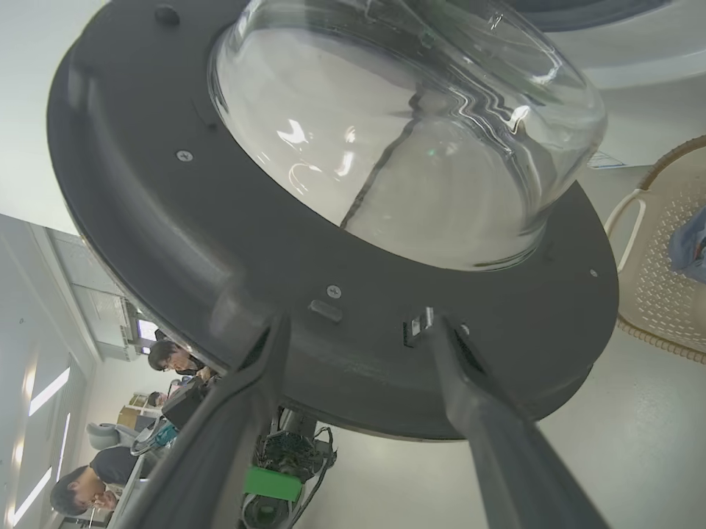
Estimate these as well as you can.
Q: What depth does the camera see the spot at pixel [201, 214] at (cm)? Roughly is fine.
A: 13 centimetres
Q: How far apart are the spot at pixel [292, 282] and the spot at pixel [209, 226] in real space, point to point (cm)? Roughly is fine.
A: 3 centimetres
Q: Could you figure out which of the spot at pixel [93, 62] and the spot at pixel [148, 242] is farther away?
A: The spot at pixel [93, 62]
Q: how far is the spot at pixel [700, 198] from the spot at pixel [93, 62] in real life
[cm] Roughly is fine.
A: 57 centimetres
